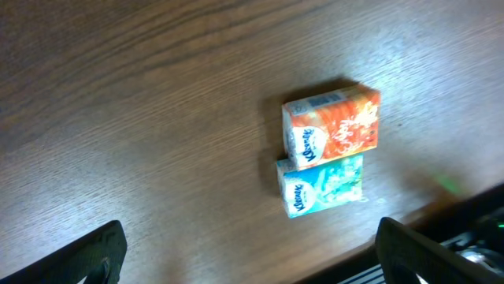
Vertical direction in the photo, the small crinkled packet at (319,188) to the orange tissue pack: up.
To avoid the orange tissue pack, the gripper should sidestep left.
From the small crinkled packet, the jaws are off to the left as seen in the photo.
